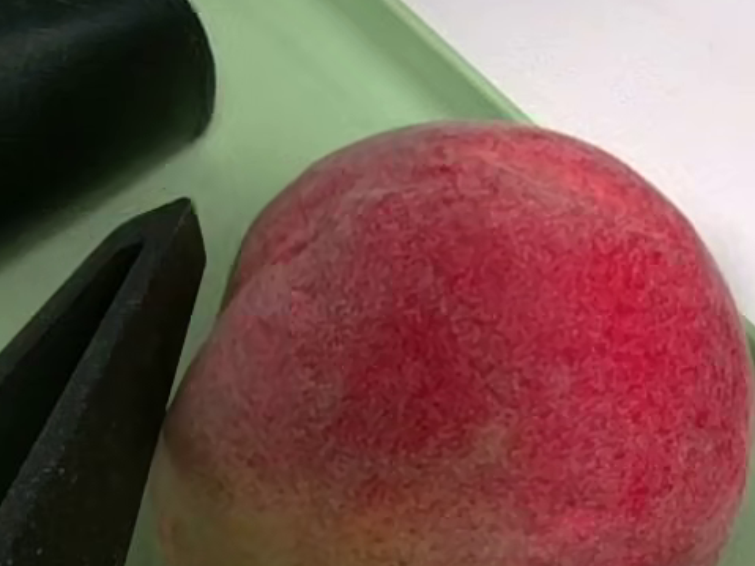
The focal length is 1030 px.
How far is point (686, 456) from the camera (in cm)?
10.4
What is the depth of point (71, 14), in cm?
14.0
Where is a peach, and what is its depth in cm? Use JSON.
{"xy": [448, 487], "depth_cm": 9.6}
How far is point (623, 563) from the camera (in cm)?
10.0
